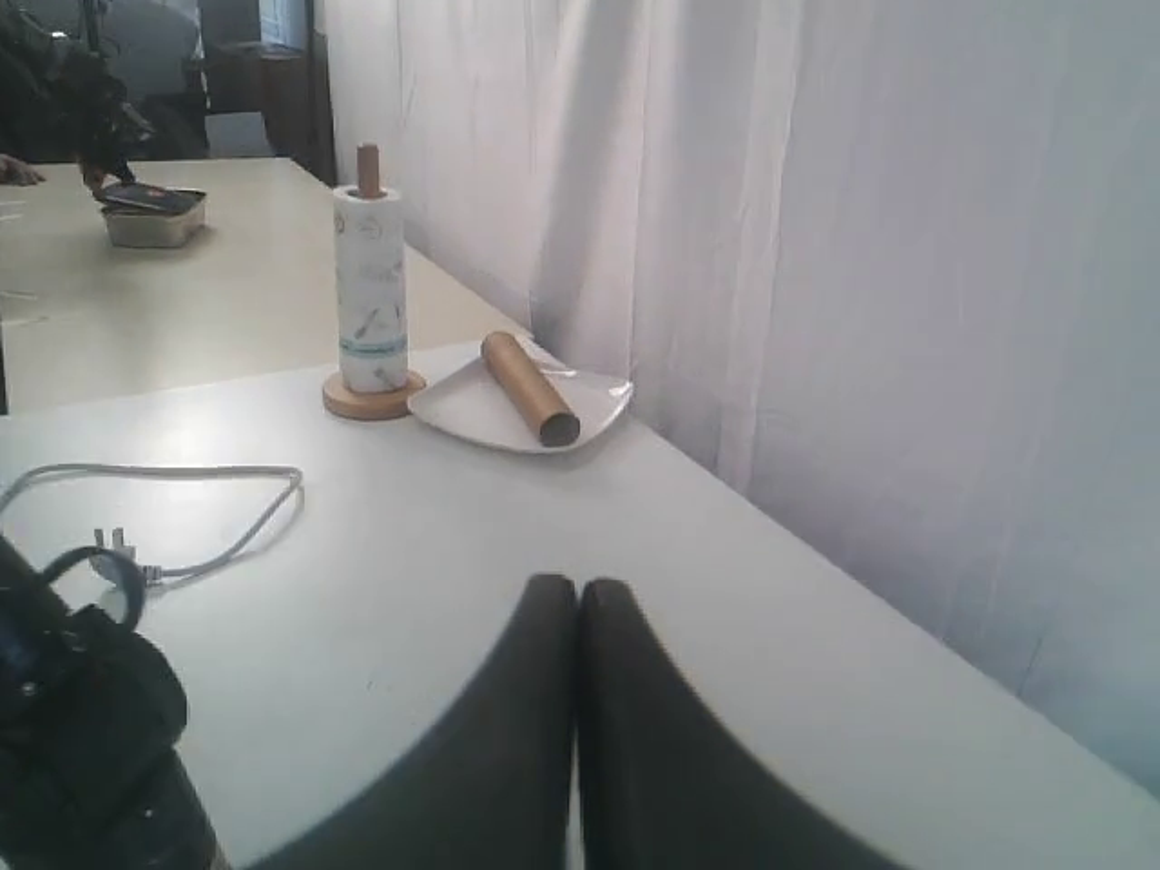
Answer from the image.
the cardboard tube at (530, 385) vs the plug at (149, 573) nearer: the plug
the paper towel roll at (372, 292) span: 0.23 m
the white plate at (475, 417) observed depth: 1.07 m
gripper opening for the paper towel roll at (372, 292): 0.07 m
measured depth of the paper towel roll at (372, 292): 1.01 m
